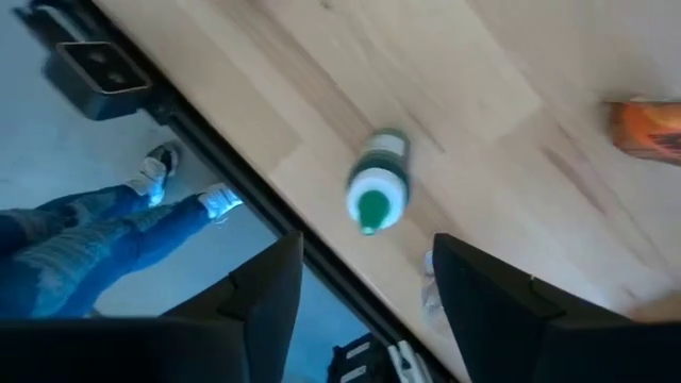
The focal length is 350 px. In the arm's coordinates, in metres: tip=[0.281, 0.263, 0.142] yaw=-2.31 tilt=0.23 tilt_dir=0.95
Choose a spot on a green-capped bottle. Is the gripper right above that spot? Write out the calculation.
Green-capped bottle: pixel (377, 200)
Spot straight below the gripper: (390, 179)
Offset right in the image ≈ -0.005 m
Offset up in the image ≈ -0.008 m
Image right, in the arm's axes = (cos(yaw), sin(yaw)) = (cos(-2.31), sin(-2.31)) = (-0.674, -0.739)
Image up, in the arm's axes = (-sin(yaw), cos(yaw)) = (0.739, -0.674)
Move = offset right * image right + offset up * image up = -0.005 * (-0.674, -0.739) + (-0.008) * (0.739, -0.674) = (-0.003, 0.009) m
New position = tip + move = (0.281, 0.263) + (-0.003, 0.009) = (0.278, 0.272) m
Distance to move = sqrt((-0.003)^2 + 0.009^2) = 0.009 m
Lined up (within 0.02 m)? 0.009 < 0.02, so yes
